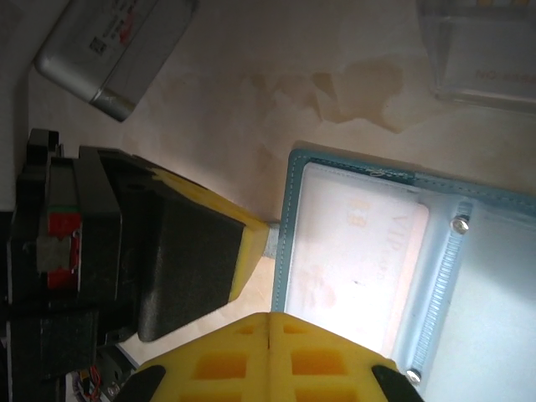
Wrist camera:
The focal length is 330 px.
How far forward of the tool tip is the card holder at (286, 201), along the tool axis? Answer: 82 mm
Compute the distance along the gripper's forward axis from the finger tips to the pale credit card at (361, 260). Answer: 49 mm
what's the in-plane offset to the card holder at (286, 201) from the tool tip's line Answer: Right 9 mm; up 2 mm
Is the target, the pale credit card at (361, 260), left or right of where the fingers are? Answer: Right
